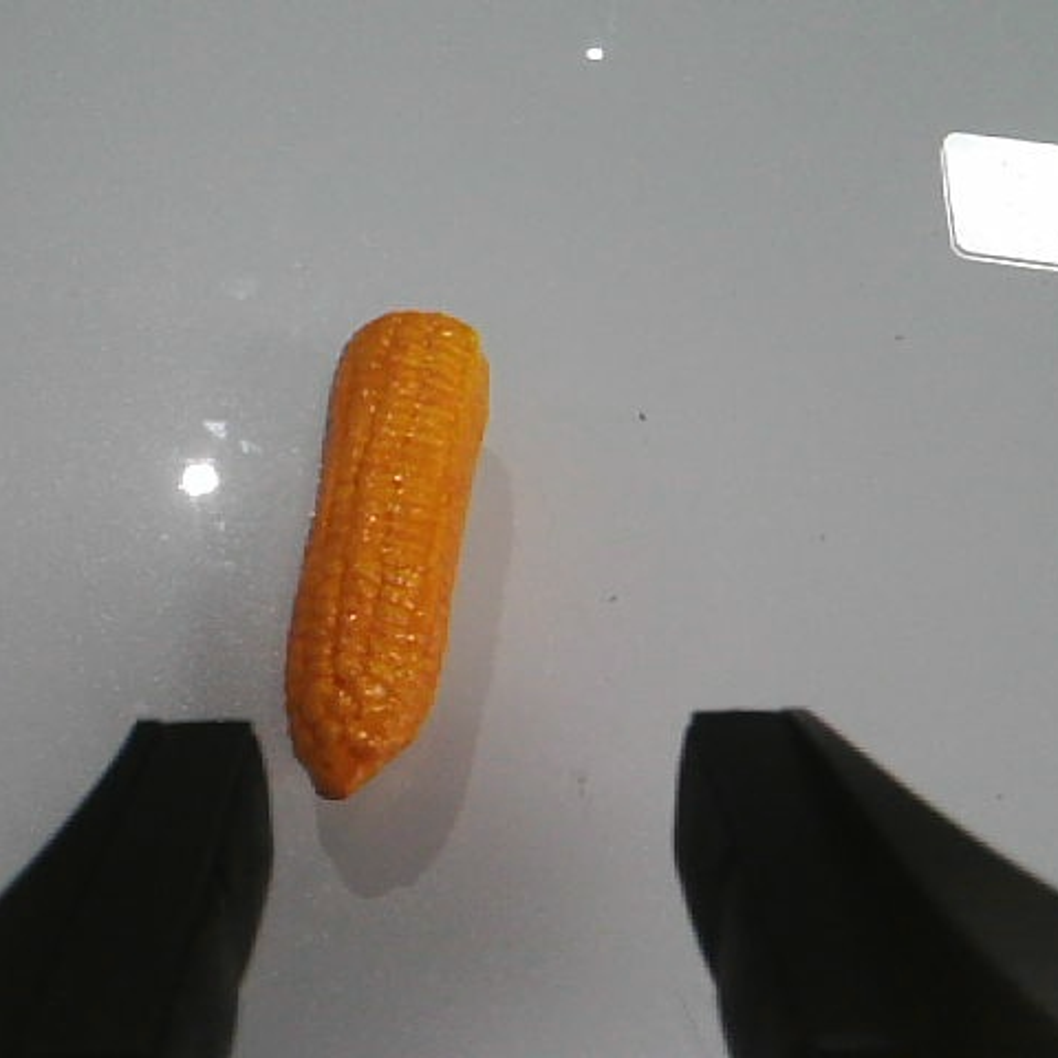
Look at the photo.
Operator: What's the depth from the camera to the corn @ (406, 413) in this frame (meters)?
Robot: 0.281 meters from the camera.
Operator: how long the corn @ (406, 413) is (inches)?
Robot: I make the corn @ (406, 413) about 5.1 inches.
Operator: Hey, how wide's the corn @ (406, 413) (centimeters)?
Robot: 3.8 centimeters or so.
